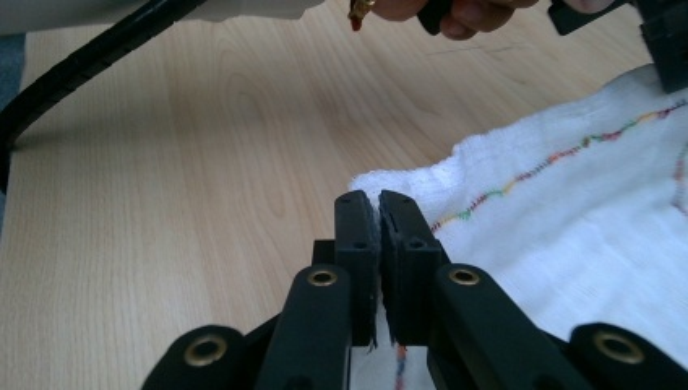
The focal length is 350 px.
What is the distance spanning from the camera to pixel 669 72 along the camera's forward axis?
0.160m

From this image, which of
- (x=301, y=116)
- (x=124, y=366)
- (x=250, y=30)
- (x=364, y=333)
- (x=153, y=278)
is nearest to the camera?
(x=364, y=333)

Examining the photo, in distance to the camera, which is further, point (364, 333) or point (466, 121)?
point (466, 121)

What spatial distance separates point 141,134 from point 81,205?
5.4 centimetres

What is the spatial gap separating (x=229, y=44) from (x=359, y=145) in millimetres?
137

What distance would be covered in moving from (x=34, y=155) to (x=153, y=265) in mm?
101

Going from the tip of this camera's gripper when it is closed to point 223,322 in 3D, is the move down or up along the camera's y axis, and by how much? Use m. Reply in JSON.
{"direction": "down", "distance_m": 0.050}

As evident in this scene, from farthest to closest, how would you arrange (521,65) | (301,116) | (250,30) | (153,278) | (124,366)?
(521,65)
(250,30)
(301,116)
(153,278)
(124,366)

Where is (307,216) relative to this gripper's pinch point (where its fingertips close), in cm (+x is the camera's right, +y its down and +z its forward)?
(-2.8, 0.5, 7.9)

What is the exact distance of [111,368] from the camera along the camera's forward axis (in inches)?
5.49

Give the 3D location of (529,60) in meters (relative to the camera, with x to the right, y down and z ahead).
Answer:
(0.167, -0.120, 0.315)

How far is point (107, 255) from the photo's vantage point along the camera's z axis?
0.542 feet

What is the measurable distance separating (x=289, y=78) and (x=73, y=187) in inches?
5.89

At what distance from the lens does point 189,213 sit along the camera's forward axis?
0.183 metres

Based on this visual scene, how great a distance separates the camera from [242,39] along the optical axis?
278 mm

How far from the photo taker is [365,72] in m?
0.274

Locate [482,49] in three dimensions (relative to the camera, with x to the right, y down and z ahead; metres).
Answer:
(0.125, -0.131, 0.316)

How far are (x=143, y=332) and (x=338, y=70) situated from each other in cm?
21.2

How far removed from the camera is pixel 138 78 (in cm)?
23.8

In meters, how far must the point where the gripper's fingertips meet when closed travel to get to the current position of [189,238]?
0.108

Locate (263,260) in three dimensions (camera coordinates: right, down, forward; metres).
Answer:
(-0.039, 0.033, 0.174)

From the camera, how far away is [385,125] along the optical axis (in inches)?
9.49

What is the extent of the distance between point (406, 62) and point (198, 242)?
0.701ft

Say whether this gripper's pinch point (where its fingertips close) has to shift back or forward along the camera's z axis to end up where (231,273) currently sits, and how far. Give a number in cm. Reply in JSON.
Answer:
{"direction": "forward", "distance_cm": 5.5}

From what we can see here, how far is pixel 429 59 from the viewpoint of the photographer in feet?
0.967

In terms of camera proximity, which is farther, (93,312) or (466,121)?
(466,121)

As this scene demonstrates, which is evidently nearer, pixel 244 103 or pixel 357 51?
pixel 244 103
